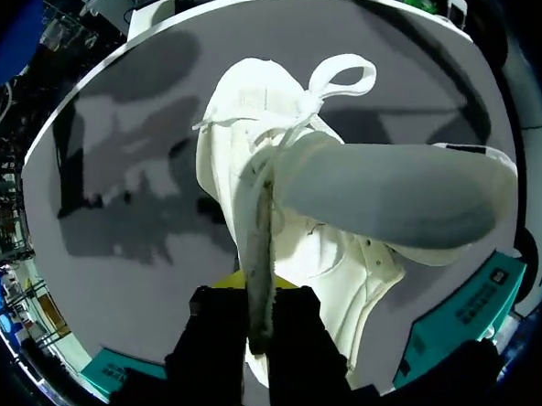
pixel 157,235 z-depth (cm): 22.2
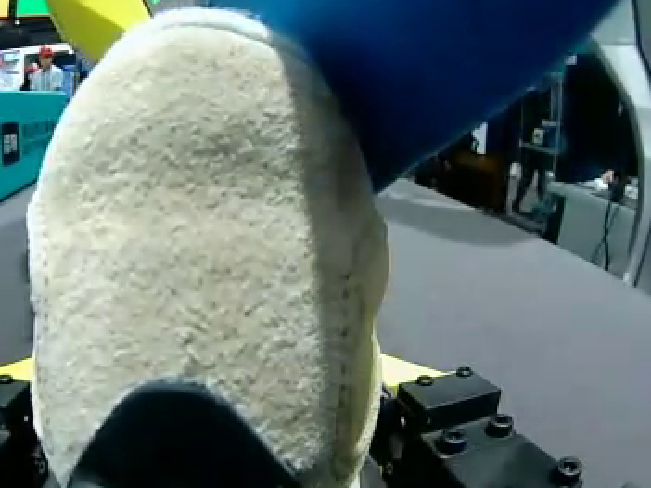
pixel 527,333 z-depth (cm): 21.4
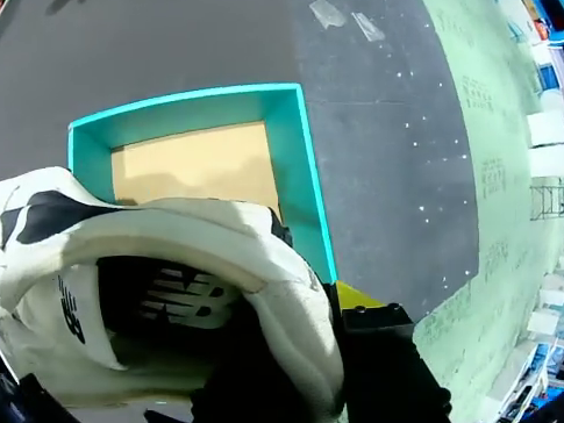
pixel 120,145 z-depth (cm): 33.2
